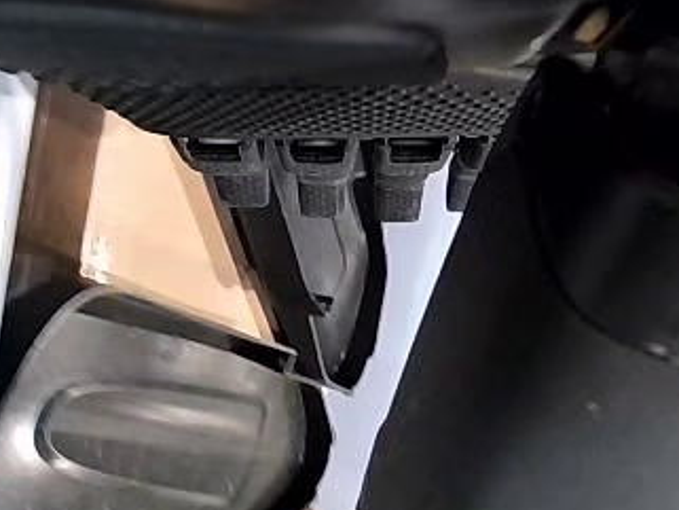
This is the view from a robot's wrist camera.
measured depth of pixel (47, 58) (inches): 2.7
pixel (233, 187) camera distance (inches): 6.2
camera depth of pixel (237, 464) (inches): 15.7
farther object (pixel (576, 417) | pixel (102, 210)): pixel (102, 210)
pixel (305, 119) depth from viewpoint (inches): 3.9
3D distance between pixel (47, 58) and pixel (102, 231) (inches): 10.0
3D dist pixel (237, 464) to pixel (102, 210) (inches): 7.2
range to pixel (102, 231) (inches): 12.2
